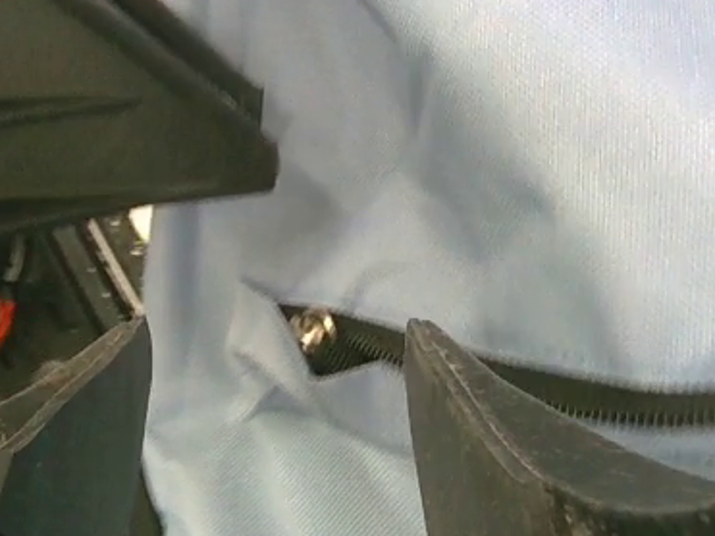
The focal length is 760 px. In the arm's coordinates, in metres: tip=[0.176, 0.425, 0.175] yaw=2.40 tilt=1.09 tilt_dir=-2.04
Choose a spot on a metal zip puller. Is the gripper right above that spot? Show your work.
Metal zip puller: at (313, 334)
Going straight down, the gripper lands at: (342, 340)
Offset right in the picture ≈ -0.008 m
Offset up in the picture ≈ 0.002 m
Picture right, in the arm's axes = (cos(yaw), sin(yaw)) = (cos(2.40), sin(2.40)) = (-0.737, 0.675)
Picture up, in the arm's axes = (-sin(yaw), cos(yaw)) = (-0.675, -0.737)
Move = offset right × picture right + offset up × picture up = -0.008 × (-0.737, 0.675) + 0.002 × (-0.675, -0.737) = (0.005, -0.007) m
New position = tip + move = (0.176, 0.425) + (0.005, -0.007) = (0.181, 0.418) m
Length of the move = √(0.005² + (-0.007)²) = 0.009 m
Lined up (within 0.02 m)? 0.009 < 0.02, so yes
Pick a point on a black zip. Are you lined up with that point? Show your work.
Black zip: at (648, 398)
Going straight down, the gripper lands at: (342, 340)
Offset right in the picture ≈ 0.066 m
Offset up in the picture ≈ -0.011 m
Picture right, in the arm's axes = (cos(yaw), sin(yaw)) = (cos(2.40), sin(2.40)) = (-0.737, 0.675)
Picture up, in the arm's axes = (-sin(yaw), cos(yaw)) = (-0.675, -0.737)
Move = offset right × picture right + offset up × picture up = 0.066 × (-0.737, 0.675) + (-0.011) × (-0.675, -0.737) = (-0.041, 0.053) m
New position = tip + move = (0.176, 0.425) + (-0.041, 0.053) = (0.135, 0.478) m
Length of the move = √((-0.041)² + 0.053²) = 0.067 m
Lined up (within 0.02 m)? 0.067 ≥ 0.02, so no
